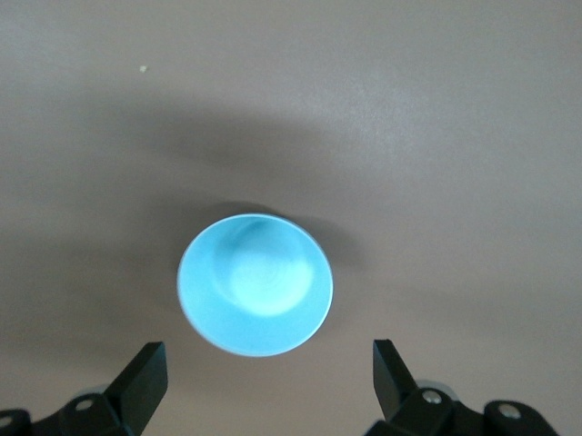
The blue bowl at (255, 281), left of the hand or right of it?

Left.

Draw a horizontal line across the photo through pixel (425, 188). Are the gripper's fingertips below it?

Yes.

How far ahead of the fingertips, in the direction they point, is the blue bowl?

152 mm.

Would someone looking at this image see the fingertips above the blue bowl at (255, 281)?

No.

